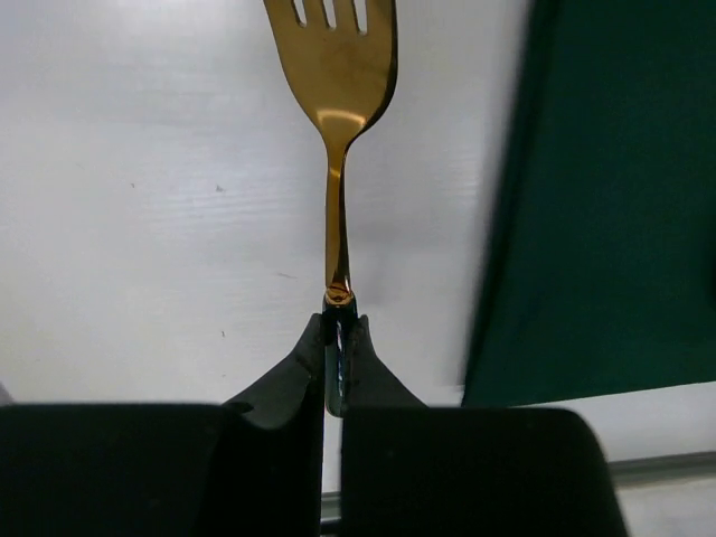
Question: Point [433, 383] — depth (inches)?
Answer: 11.8 inches

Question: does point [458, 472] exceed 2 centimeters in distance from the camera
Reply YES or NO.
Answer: YES

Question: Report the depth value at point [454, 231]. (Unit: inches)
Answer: 8.7 inches

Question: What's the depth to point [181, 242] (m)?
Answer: 0.207 meters

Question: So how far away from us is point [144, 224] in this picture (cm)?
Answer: 19.9 centimeters

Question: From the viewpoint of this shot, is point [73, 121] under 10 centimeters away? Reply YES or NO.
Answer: NO

